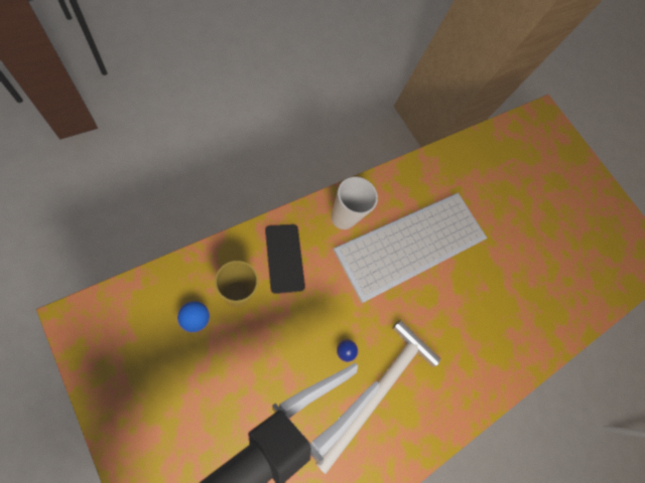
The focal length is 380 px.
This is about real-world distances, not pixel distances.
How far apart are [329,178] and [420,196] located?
102.4cm

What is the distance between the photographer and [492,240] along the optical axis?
91.6 cm

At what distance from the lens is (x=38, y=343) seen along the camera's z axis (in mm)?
1398

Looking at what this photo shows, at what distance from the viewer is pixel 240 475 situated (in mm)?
387

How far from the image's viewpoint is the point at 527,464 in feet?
5.329

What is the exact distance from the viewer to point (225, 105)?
1.916 m

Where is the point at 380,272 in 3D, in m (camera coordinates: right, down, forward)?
(0.125, 0.066, 0.809)

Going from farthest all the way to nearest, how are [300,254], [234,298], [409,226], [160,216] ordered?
[160,216], [409,226], [300,254], [234,298]

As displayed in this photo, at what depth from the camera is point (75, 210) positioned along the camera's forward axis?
1.586 metres

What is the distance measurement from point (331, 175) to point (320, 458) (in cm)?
159.5

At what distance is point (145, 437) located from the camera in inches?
24.99

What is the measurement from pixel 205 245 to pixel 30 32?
1091 mm

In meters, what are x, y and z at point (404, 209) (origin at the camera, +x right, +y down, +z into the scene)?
(0.195, -0.075, 0.894)

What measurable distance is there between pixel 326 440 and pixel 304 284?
37.2cm

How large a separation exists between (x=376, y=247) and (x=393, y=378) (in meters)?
0.273

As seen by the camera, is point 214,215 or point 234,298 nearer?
point 234,298

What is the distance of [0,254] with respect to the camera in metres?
1.472

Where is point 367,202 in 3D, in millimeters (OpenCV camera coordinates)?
(95, -82, 794)

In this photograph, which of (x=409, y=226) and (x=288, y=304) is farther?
(x=409, y=226)

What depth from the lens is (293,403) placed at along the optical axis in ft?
1.544

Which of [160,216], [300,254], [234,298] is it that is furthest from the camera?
[160,216]

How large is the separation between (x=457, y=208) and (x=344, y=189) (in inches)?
11.99
